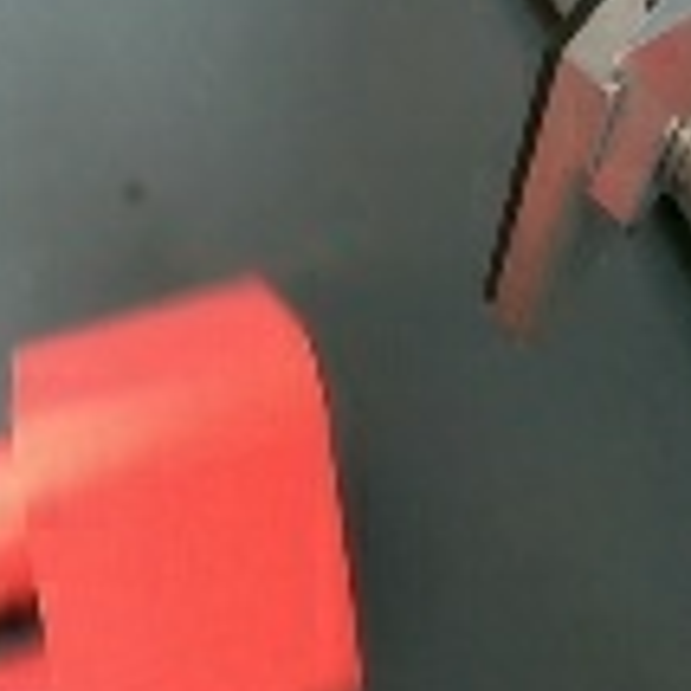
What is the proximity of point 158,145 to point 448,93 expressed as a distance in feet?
0.22

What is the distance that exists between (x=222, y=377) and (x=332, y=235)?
0.267ft

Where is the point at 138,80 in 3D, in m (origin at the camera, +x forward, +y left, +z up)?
(0.219, 0.046, 0.044)

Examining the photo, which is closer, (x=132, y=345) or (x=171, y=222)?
(x=132, y=345)

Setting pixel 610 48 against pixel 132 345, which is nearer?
pixel 610 48

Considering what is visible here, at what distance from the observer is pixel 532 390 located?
8.05 inches

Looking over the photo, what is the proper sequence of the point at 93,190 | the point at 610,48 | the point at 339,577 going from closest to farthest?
1. the point at 610,48
2. the point at 339,577
3. the point at 93,190

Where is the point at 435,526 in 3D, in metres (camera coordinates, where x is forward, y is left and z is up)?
(0.189, -0.016, -0.024)

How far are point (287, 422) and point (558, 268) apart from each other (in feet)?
0.12

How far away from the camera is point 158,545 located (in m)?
0.13

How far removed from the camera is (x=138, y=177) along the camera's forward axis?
20.8 centimetres

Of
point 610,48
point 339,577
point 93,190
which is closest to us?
point 610,48

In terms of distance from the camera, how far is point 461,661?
180 millimetres

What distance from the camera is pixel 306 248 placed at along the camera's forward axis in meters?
0.21

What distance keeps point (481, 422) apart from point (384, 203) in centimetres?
4.2

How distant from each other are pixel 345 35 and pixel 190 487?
0.13 meters

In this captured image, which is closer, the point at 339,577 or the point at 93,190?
the point at 339,577

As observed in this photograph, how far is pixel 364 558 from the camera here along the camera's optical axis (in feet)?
0.60

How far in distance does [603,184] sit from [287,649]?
6.1 cm

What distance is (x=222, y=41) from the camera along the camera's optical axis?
227 mm

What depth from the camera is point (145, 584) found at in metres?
0.13

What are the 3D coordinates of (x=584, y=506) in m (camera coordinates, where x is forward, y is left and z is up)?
(0.196, -0.044, -0.022)

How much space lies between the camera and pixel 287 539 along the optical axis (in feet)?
0.44
